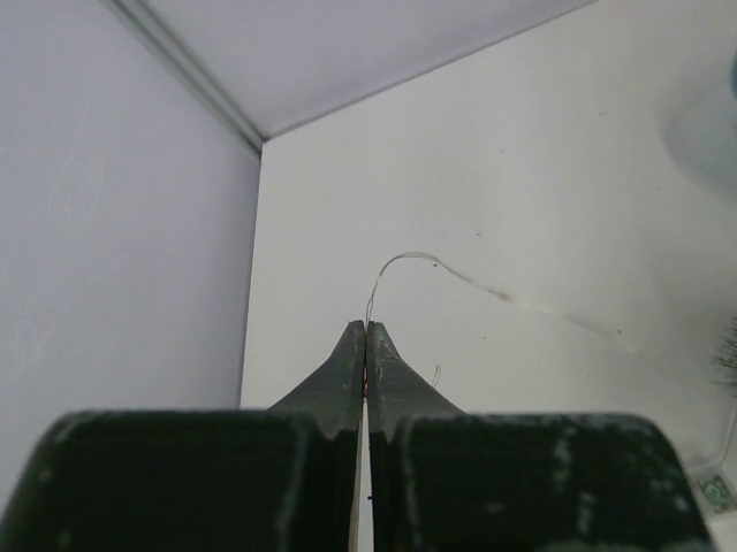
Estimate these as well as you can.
range to the surface at (197,41)	23 in.
camera depth of the surface at (86,75)	19 in.
the surface at (122,297) depth value	18 in.
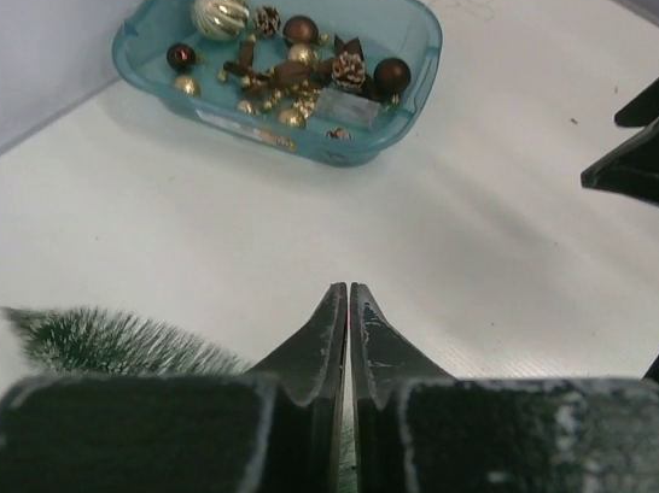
range to the surface at (182,93)	21 in.
camera depth of the surface at (82,118)	24 in.
the surface at (466,88) depth value	24 in.
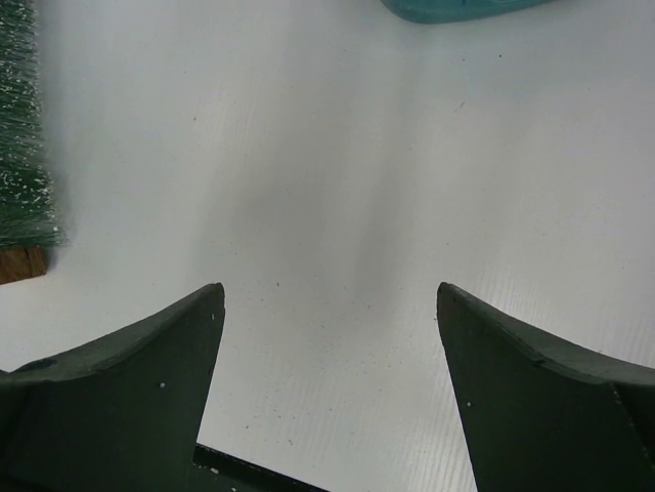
range to the surface at (99,101)	14 in.
camera depth of the surface at (641,407)	2 in.
the surface at (521,475) depth value	3 in.
